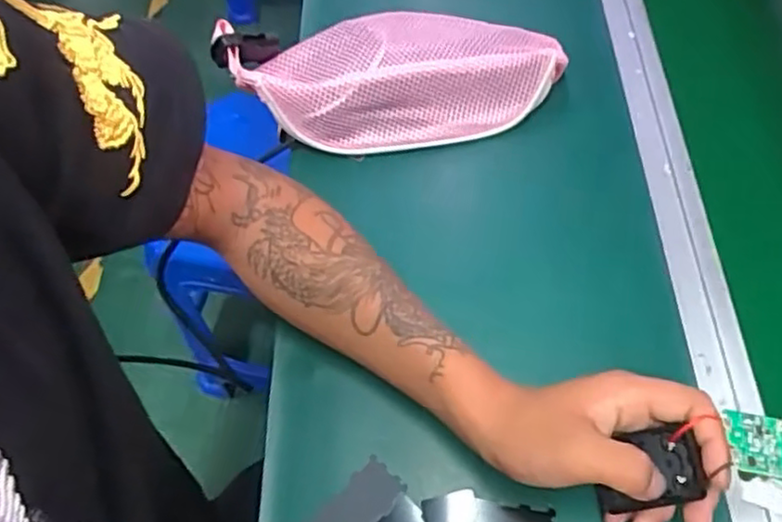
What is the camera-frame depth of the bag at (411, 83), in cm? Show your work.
Edge pixels: (217, 63), (563, 50)
Real size across the view ≈ 29.8 cm
Size in pixels = √((563 - 217)² + (63 - 50)²) = 346 px
Focal length ≈ 690 px
Depth = focal length × real size / size in pixels = 690 × 29.8 / 346 = 59.4 cm
